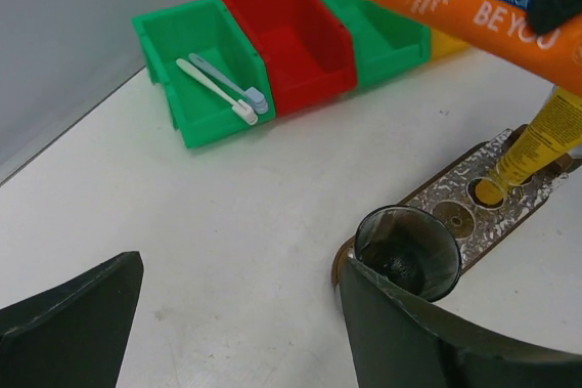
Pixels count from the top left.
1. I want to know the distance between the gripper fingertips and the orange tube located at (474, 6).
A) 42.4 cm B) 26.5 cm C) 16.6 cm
C
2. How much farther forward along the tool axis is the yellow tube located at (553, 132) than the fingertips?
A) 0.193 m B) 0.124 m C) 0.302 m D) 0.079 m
A
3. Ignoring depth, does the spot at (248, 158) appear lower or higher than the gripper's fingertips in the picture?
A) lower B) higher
B
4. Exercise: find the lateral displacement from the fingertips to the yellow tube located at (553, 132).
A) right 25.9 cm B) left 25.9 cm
A
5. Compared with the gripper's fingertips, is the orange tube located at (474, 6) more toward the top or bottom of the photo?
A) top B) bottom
A
